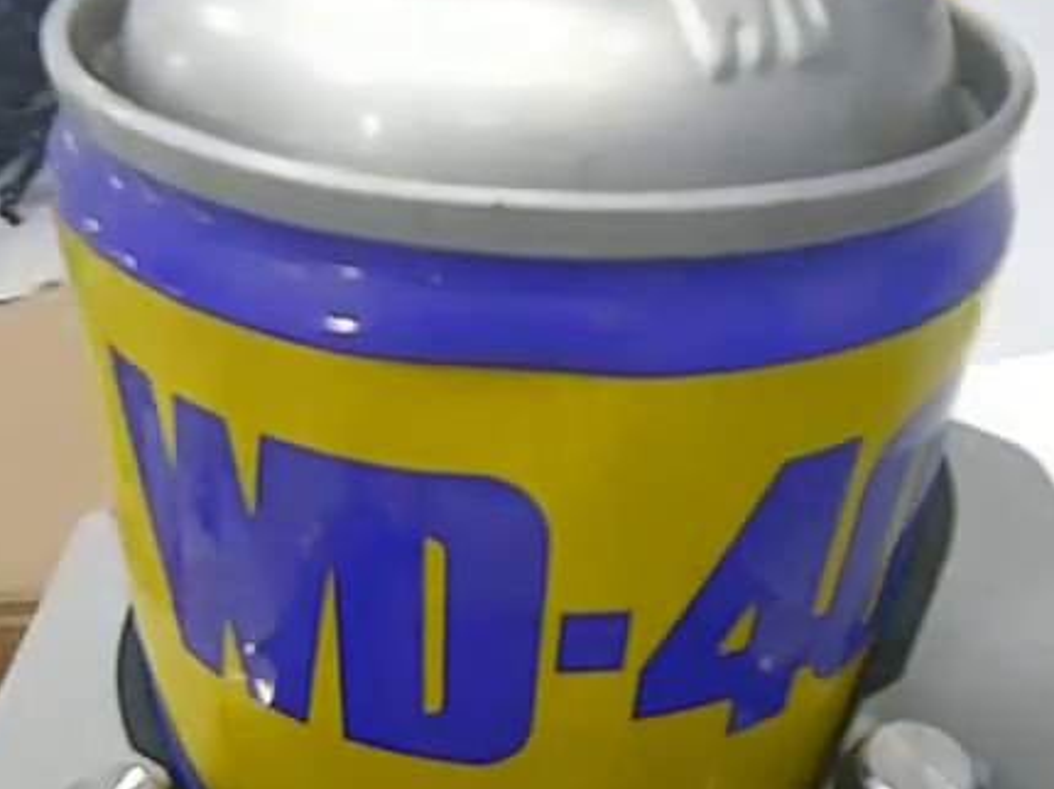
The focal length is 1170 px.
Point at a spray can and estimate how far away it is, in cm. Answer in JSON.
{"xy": [530, 180], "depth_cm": 5.9}
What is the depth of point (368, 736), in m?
0.077
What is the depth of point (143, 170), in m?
0.063
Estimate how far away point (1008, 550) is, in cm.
9.6
